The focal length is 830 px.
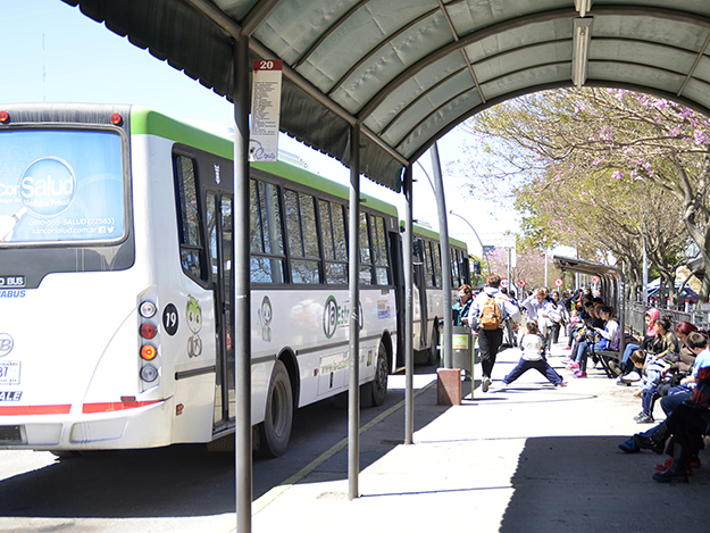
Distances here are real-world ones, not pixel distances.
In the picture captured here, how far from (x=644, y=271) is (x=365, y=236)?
970 inches

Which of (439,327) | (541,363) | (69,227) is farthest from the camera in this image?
(439,327)

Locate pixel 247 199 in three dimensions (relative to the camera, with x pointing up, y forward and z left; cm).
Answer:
(37, 458, 60)

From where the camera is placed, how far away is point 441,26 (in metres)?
6.76

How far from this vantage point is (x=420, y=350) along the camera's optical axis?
1879 cm

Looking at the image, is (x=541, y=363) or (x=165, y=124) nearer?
(x=165, y=124)

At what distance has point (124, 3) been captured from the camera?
3.97m

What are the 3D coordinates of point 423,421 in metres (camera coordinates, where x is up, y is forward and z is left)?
(-2.03, 10.95, -0.90)

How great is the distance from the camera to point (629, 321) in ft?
98.3

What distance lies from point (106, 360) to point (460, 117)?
452 cm

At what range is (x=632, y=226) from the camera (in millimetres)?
43881

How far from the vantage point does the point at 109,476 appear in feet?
26.0

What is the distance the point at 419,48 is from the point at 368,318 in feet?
19.0

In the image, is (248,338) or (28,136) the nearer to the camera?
(248,338)

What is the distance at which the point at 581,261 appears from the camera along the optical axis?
28.5 metres

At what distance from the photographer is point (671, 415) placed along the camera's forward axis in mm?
7415

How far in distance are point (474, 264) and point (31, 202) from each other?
2172 cm

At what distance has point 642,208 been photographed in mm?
35985

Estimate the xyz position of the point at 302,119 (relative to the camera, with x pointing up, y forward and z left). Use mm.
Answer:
(1119, 6336, 399)

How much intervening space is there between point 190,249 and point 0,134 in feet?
5.76

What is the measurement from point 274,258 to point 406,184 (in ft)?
5.35

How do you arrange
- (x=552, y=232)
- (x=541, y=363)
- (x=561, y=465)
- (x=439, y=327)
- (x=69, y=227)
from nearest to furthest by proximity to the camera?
(x=69, y=227)
(x=561, y=465)
(x=541, y=363)
(x=439, y=327)
(x=552, y=232)

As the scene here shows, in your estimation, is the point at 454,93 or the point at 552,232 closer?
the point at 454,93
